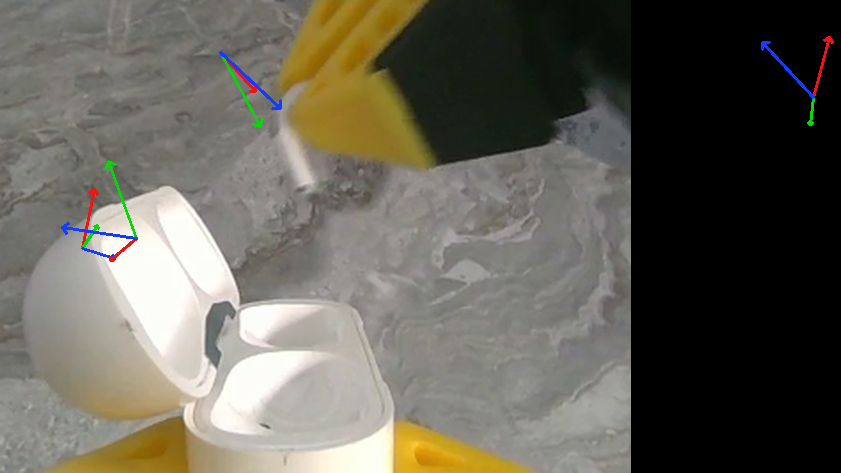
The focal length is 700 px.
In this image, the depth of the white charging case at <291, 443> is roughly 60 mm.
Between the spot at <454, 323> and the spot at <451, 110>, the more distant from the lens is the spot at <454, 323>.
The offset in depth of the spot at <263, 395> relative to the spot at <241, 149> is -443 mm.
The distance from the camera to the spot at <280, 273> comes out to 435 mm.
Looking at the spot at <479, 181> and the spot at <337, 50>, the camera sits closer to the spot at <337, 50>.
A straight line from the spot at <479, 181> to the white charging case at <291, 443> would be 525 mm long.
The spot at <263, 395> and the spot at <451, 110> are 111 mm apart.
